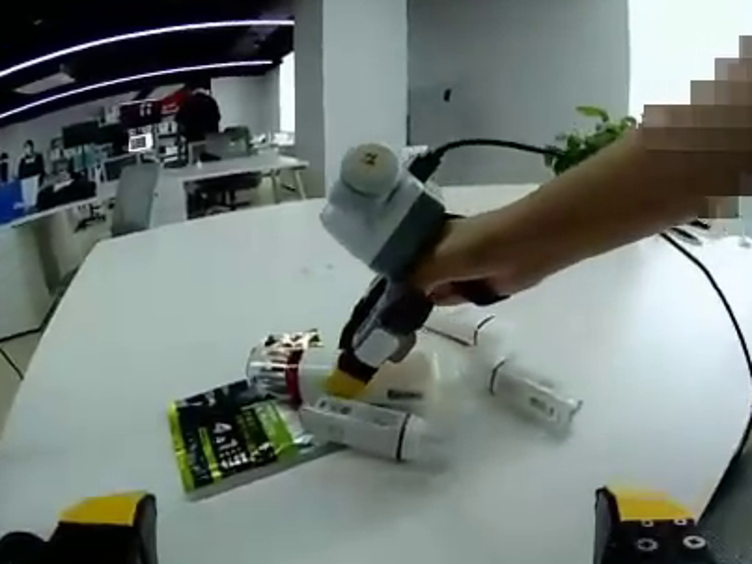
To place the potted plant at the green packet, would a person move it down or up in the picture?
down
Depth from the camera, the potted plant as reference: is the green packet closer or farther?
closer
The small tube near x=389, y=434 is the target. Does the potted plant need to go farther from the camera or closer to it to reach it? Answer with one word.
closer
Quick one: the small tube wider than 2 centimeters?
yes
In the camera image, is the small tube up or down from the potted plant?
down
